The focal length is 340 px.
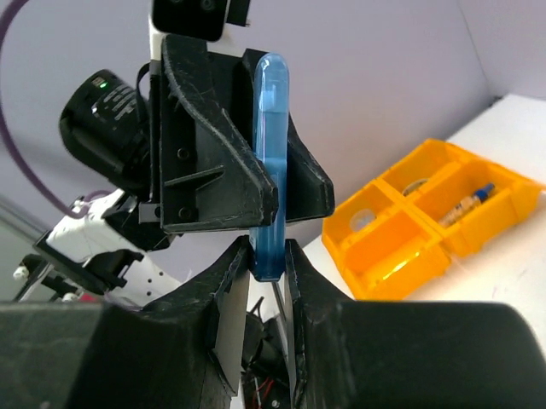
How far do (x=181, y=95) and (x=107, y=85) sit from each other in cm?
12.2

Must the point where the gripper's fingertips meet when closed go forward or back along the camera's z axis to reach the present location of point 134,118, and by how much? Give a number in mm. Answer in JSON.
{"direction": "forward", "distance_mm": 88}

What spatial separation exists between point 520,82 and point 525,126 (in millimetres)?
114

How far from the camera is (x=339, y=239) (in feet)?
2.509

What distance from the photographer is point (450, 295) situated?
530mm

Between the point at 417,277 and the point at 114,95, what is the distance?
510mm

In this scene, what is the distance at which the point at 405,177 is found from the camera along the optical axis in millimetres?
724

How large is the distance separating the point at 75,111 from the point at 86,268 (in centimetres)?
30.4

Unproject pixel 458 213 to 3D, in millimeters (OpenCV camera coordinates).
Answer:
(318, 20, 593)

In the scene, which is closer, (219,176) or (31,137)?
(219,176)

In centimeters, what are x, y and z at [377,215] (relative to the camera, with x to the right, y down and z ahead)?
(21.6, 2.9, 74.4)

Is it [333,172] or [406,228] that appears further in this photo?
[333,172]

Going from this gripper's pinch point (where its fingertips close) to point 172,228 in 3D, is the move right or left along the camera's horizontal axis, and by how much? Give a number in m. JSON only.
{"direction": "left", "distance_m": 0.043}

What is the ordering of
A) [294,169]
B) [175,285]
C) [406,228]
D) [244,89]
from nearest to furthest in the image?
[294,169] → [244,89] → [175,285] → [406,228]

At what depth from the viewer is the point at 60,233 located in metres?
0.418

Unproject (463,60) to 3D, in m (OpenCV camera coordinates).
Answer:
(0.426, -0.330, 0.770)

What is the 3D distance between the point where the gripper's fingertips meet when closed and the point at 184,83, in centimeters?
8.4

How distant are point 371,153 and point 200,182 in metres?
0.724

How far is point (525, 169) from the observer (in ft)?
1.983

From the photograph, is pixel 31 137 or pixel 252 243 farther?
pixel 31 137

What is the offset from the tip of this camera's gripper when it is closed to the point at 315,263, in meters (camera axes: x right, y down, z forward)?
(0.087, 0.124, 0.629)

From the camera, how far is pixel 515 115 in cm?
71.0

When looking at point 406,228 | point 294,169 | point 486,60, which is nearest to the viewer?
point 294,169

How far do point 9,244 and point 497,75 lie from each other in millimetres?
1921

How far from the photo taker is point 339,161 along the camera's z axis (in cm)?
81.3

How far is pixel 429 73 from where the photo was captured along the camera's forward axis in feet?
2.514

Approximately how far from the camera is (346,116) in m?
0.768
